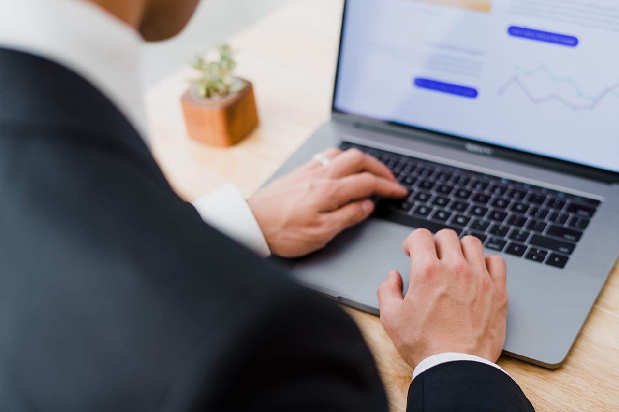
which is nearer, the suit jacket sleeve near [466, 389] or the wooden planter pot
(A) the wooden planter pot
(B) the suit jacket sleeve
(B) the suit jacket sleeve
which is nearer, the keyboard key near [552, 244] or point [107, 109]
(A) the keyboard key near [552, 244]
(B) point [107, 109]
(B) point [107, 109]
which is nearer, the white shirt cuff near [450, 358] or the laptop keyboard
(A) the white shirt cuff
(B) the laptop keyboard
(A) the white shirt cuff
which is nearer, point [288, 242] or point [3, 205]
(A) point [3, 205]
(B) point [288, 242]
(A) point [3, 205]
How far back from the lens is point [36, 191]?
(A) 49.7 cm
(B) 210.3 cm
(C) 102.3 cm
(A) 49.7 cm
